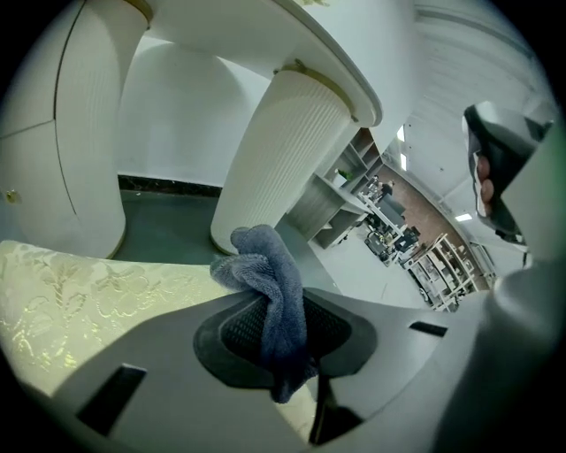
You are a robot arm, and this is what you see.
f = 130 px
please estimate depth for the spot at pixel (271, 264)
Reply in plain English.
Relative to the camera, the spot at pixel (271, 264) sits at a depth of 4.0 in.

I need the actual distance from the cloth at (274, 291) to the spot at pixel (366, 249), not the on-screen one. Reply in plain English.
The segment joining the cloth at (274, 291) and the spot at pixel (366, 249) has a length of 125.6 in.

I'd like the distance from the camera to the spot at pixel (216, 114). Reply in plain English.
The distance between the lens and the spot at pixel (216, 114) is 19.4 in.

